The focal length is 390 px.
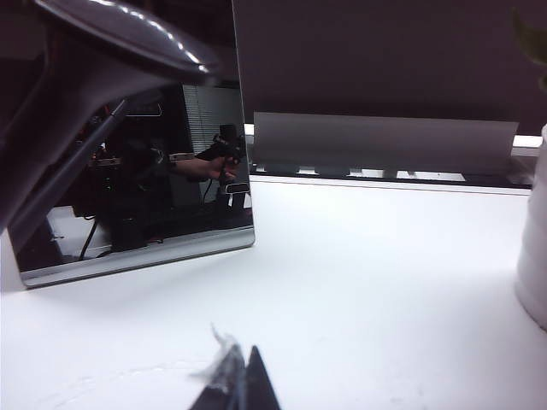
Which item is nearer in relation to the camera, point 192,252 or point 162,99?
point 162,99

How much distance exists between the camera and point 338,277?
33.7 centimetres

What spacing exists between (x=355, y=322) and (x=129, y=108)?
0.238m

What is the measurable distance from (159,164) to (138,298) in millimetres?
110

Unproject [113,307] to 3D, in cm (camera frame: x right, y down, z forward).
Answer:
(-13.0, 7.9, 30.2)

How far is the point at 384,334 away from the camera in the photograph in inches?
11.20

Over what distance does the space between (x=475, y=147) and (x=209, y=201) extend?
40.4 cm

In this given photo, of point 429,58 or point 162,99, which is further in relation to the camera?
point 429,58

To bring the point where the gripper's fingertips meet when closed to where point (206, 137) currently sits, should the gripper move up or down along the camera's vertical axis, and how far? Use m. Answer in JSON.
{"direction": "up", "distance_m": 0.096}

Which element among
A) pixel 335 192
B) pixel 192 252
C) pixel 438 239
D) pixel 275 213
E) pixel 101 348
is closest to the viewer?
pixel 101 348

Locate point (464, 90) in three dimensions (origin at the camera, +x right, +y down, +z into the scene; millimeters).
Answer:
(255, -161, 541)

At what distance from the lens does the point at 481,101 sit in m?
0.543

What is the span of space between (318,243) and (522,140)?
37.5cm

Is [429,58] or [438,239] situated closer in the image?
[438,239]

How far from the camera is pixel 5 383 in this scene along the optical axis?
0.244m

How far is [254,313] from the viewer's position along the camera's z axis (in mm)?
300

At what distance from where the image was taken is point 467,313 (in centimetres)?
30.4

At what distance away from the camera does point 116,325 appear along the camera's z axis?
288mm

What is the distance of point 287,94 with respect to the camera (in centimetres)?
57.6

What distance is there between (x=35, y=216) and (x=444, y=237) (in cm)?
36.9

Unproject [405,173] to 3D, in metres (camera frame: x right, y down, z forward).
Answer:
(0.181, -0.047, 0.564)

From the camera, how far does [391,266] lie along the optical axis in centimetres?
35.0

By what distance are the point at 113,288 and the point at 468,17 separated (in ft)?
1.709

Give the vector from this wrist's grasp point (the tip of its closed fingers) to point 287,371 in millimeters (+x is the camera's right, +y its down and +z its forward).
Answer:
(14, 71, 161)

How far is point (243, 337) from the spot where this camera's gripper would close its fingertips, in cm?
19.4

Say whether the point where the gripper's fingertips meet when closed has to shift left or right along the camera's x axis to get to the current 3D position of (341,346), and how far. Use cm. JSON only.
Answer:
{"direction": "right", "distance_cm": 5.2}

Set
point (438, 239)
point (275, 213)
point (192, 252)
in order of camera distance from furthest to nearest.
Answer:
point (275, 213)
point (438, 239)
point (192, 252)
